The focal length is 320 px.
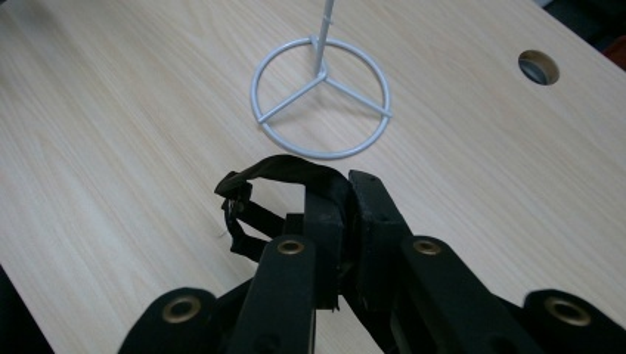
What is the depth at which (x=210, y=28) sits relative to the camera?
1.079ft

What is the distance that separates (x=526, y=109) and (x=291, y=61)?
251mm

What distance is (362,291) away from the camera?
0.081 m

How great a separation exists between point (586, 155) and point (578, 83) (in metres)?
0.091

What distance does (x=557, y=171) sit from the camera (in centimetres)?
31.5

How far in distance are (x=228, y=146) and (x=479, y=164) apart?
0.777 feet

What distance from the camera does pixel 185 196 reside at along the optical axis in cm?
26.6

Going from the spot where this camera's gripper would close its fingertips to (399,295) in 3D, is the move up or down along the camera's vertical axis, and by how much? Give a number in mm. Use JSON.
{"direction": "down", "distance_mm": 22}

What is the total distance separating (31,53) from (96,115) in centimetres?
9.4

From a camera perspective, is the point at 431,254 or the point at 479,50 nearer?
the point at 431,254

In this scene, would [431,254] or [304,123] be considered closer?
[431,254]

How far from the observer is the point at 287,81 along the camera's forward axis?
0.316 metres

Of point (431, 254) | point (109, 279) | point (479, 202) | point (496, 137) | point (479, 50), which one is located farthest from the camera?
point (479, 50)

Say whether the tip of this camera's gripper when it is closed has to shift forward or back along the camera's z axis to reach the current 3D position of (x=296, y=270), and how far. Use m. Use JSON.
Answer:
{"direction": "back", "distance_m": 0.047}

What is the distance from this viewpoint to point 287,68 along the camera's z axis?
12.65 inches

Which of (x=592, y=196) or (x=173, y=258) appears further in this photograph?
(x=592, y=196)

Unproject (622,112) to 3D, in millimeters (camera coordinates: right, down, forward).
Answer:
(338, -70, 349)

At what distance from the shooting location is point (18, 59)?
293 millimetres

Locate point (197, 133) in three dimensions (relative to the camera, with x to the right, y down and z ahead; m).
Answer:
(-0.103, -0.039, 0.287)

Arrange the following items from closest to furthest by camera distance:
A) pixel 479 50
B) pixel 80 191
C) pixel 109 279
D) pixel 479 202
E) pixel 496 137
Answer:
pixel 109 279 < pixel 80 191 < pixel 479 202 < pixel 496 137 < pixel 479 50

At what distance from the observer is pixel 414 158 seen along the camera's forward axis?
0.303 metres

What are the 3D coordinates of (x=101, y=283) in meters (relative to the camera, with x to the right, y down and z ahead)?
(-0.156, 0.080, 0.236)

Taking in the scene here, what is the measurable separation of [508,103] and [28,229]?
1.475 ft

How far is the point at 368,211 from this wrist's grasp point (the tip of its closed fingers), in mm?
31

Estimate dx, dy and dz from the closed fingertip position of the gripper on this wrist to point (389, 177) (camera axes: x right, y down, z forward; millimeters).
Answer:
(61, -6, 181)

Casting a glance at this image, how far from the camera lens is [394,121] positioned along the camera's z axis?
314 mm

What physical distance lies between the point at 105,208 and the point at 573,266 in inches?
15.84
